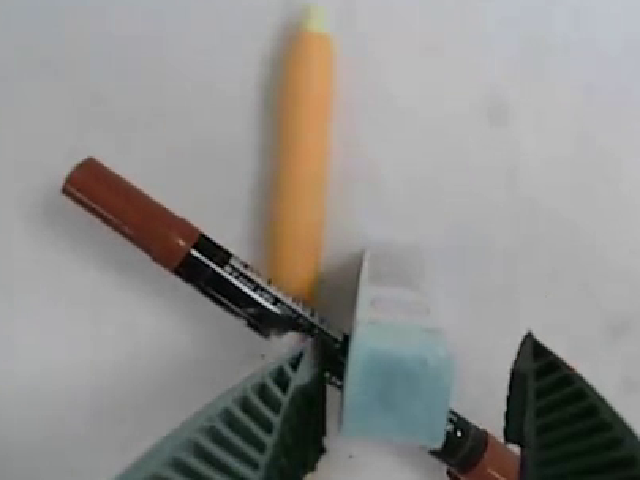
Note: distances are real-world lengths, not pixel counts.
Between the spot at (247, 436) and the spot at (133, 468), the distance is 0.7 in.
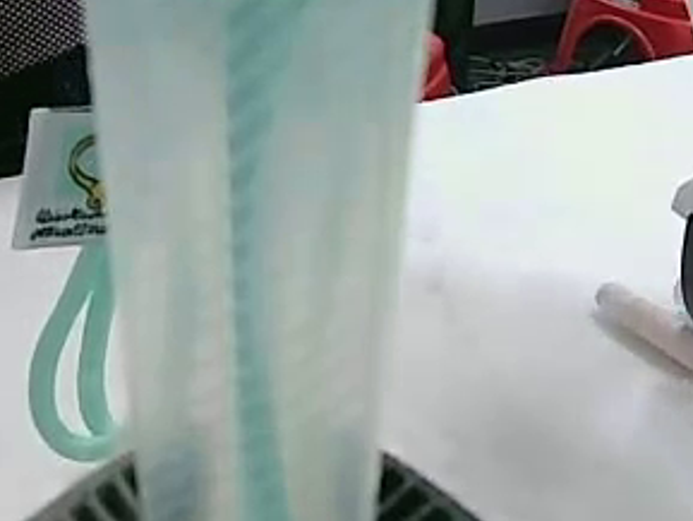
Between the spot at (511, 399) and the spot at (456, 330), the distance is 1.5 in.
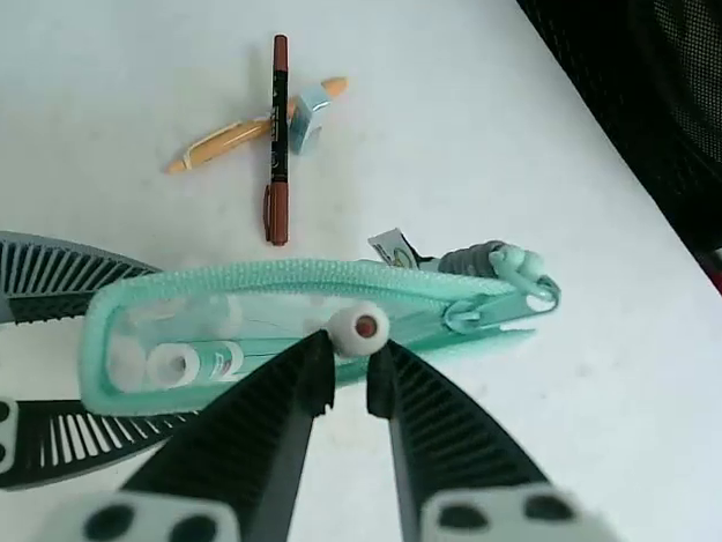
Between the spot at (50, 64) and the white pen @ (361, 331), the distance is 11.0 in.
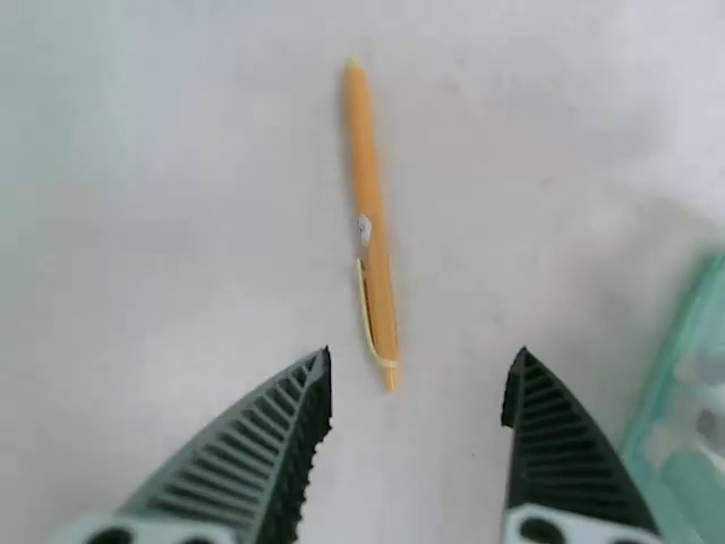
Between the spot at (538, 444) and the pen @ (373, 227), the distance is 5.9 in.
